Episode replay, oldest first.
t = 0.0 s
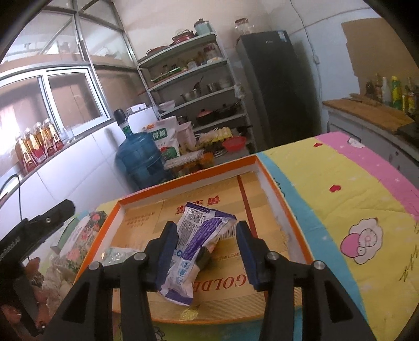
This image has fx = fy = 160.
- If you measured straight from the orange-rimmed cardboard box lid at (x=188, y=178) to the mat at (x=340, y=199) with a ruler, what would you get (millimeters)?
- A straight line from the orange-rimmed cardboard box lid at (x=188, y=178) to the mat at (x=340, y=199) would be 245mm long.
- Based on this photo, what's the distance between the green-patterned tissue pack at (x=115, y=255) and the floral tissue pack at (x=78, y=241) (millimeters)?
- Measured point to point, the green-patterned tissue pack at (x=115, y=255) and the floral tissue pack at (x=78, y=241) are 94mm apart.
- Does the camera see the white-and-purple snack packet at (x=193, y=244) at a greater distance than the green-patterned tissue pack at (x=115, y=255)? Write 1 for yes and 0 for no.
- 0
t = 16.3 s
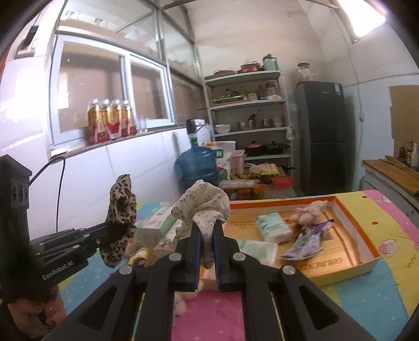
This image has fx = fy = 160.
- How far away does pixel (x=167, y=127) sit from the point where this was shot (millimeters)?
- The camera is separated from pixel (x=167, y=127) by 1096mm.
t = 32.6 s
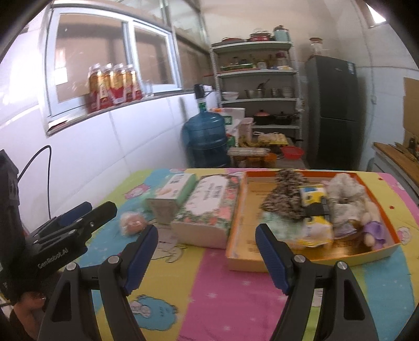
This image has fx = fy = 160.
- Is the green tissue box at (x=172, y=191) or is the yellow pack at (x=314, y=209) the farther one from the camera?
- Between the yellow pack at (x=314, y=209) and the green tissue box at (x=172, y=191), the one that lies farther from the camera is the green tissue box.
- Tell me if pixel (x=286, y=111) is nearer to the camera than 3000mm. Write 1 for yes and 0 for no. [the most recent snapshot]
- 1
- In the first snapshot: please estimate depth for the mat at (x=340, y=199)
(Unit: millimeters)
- Relative to the camera, the mat at (x=340, y=199) sits at a depth of 154mm.
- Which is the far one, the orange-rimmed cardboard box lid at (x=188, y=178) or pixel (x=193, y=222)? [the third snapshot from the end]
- In terms of distance to the camera, between the orange-rimmed cardboard box lid at (x=188, y=178) and pixel (x=193, y=222) the larger belongs to the orange-rimmed cardboard box lid at (x=188, y=178).
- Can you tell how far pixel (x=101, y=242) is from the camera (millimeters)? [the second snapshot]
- Pixel (x=101, y=242) lies at roughly 128mm from the camera.
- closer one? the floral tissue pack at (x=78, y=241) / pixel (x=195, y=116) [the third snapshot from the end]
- For the floral tissue pack at (x=78, y=241) versus pixel (x=195, y=116), closer to the camera is the floral tissue pack at (x=78, y=241).
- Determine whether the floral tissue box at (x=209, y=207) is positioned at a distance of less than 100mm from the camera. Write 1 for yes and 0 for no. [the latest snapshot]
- 0
